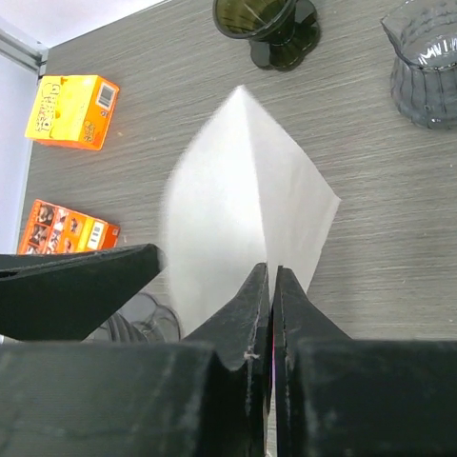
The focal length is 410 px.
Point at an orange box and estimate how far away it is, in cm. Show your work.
Pixel: (74, 102)
Endpoints: (62, 145), (83, 75)
Size in pixels = sqrt((83 - 62)**2 + (145 - 75)**2) = 73 px
Physical size ~ 11.0 cm
Depth = focal length * physical size / size in pixels = 410 * 11.0 / 73 = 61.8 cm
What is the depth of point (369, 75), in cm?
45.2
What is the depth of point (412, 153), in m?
0.414
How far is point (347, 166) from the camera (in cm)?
44.3
